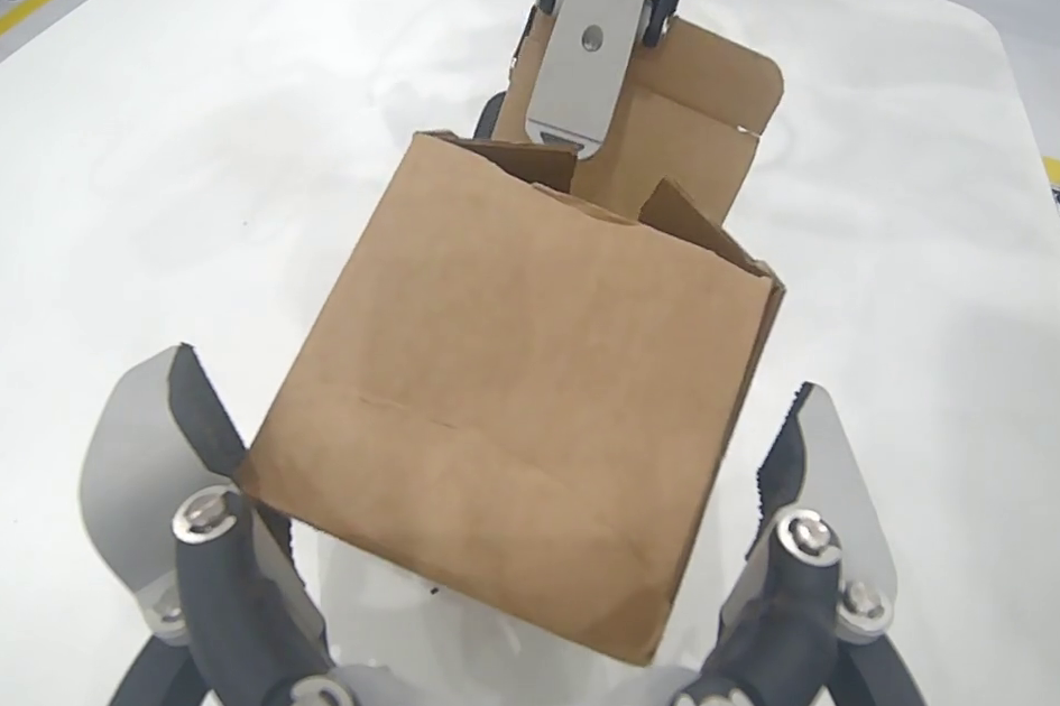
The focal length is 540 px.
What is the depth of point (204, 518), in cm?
7.7
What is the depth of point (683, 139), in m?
0.171
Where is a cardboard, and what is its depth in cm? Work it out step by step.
Position in the image: (512, 396)
Edges: (333, 288), (721, 454)
Apparent span = √((721 − 333)² + (454 − 288)²) = 422 px
Physical span ≈ 8.0 cm
Distance = focal length × physical span ÷ apparent span = 540 × 8.0 ÷ 422 = 10.2 cm
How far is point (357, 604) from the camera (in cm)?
16.2
